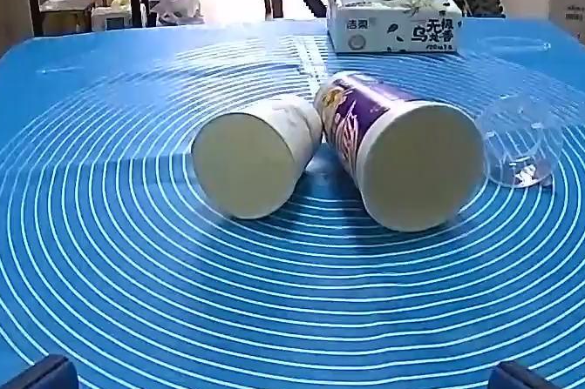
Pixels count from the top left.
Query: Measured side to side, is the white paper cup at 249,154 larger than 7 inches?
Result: No
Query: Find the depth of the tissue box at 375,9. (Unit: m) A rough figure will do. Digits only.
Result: 0.64
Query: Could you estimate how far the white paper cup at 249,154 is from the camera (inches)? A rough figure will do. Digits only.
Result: 15
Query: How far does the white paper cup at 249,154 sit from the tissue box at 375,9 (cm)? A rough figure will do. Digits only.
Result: 33
